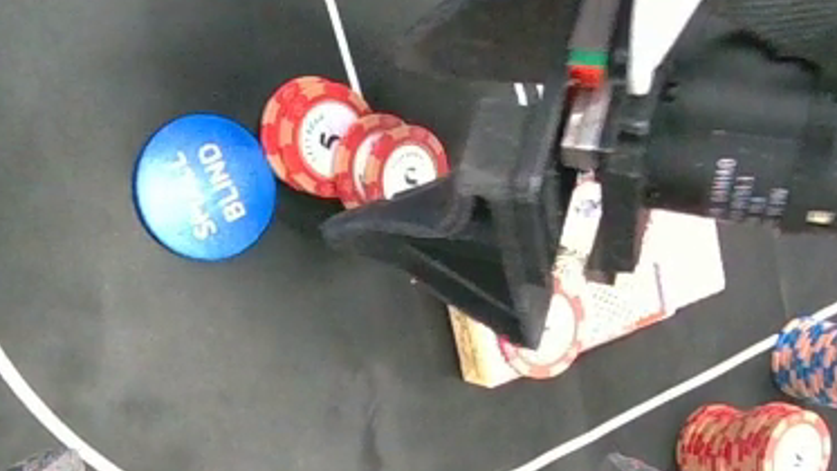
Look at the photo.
The width across the blue button works out to 48mm.
The camera's distance to the blue button comes out to 300mm.
